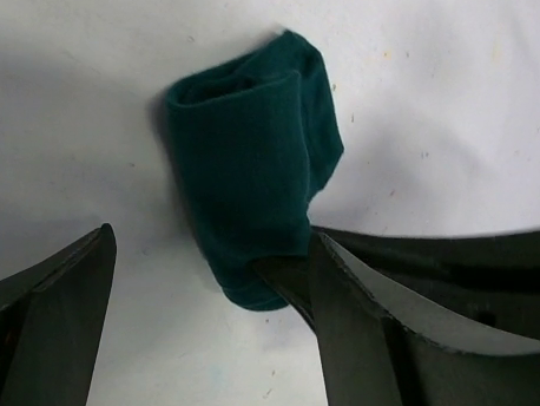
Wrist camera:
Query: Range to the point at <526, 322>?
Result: 0.151 m
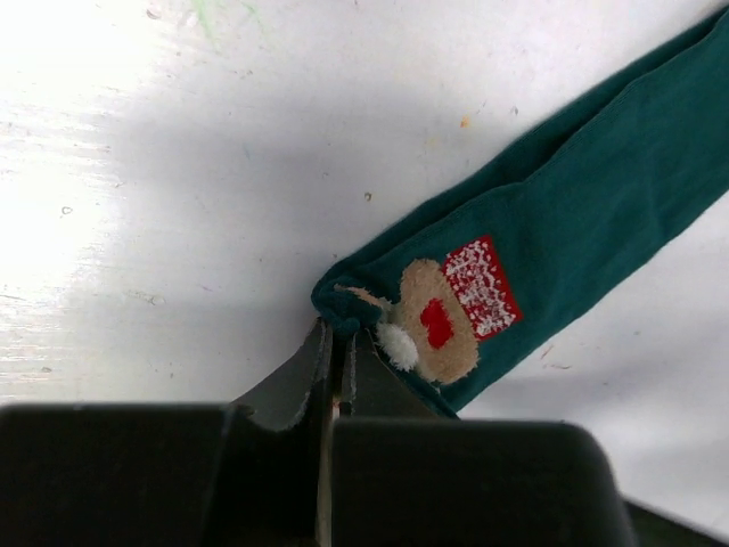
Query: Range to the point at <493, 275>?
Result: 0.171 m
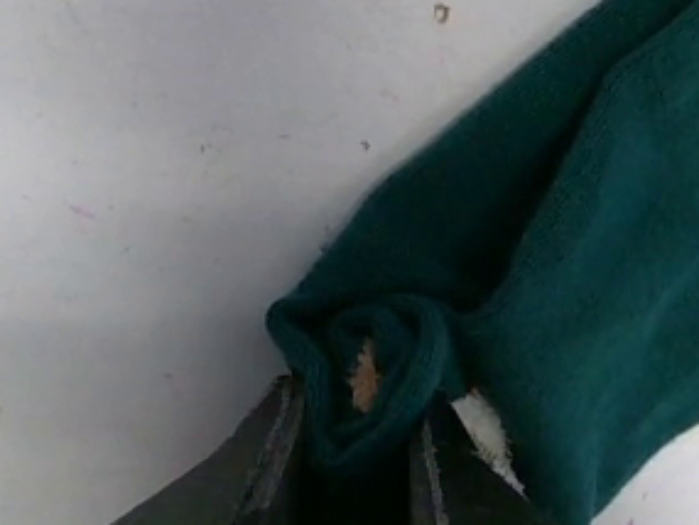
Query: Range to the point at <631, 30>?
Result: 0.156 m
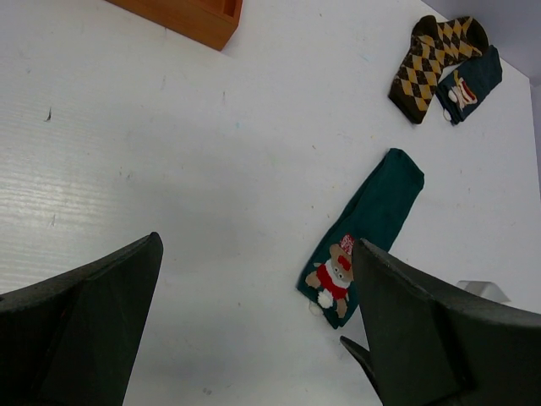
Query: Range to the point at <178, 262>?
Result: 0.314 m
